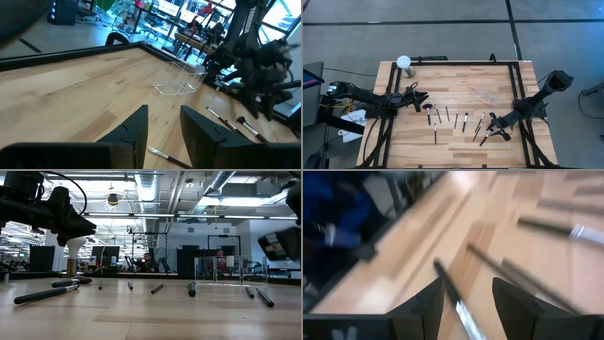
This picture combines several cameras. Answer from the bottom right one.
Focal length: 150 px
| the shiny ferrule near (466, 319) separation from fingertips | 6 centimetres |
